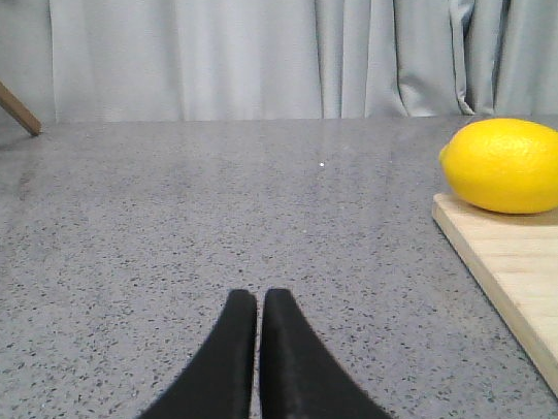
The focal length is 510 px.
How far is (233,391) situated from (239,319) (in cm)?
2.3

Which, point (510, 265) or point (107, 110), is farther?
point (107, 110)

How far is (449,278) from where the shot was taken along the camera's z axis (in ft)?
1.050

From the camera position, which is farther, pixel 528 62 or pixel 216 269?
pixel 528 62

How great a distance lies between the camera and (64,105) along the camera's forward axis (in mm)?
695

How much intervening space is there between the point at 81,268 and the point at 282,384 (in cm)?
28.6

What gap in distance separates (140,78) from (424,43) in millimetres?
378

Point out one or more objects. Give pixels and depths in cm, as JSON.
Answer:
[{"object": "lemon", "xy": [515, 165], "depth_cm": 32.5}]

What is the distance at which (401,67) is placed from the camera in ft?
2.235

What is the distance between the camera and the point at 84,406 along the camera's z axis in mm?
226

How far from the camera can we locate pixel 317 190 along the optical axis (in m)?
0.457

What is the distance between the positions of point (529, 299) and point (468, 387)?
2.40 inches

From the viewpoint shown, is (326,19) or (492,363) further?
(326,19)

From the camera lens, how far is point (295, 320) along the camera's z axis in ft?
0.321

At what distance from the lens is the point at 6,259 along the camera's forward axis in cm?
34.8

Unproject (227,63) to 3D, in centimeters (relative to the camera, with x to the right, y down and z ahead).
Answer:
(-7.0, -19.8, 67.9)

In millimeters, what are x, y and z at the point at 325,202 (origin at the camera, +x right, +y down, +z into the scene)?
(39, -6, 429)

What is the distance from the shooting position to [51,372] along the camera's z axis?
0.246 meters
